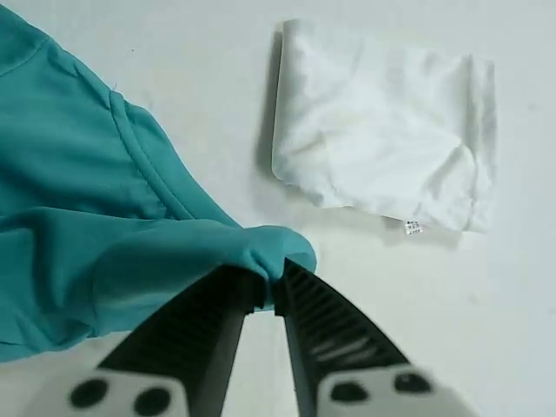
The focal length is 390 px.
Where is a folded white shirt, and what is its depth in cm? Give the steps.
Location: (382, 147)
Edge pixels: (276, 107), (495, 145)
Size in pixels = sqrt((495 - 276)^2 + (145 - 107)^2) = 222 px
Real size ≈ 15.5 cm
Depth = focal length * real size / size in pixels = 390 * 15.5 / 222 = 27.2 cm
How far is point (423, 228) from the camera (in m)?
0.274
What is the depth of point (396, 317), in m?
0.252
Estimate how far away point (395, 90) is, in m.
0.275
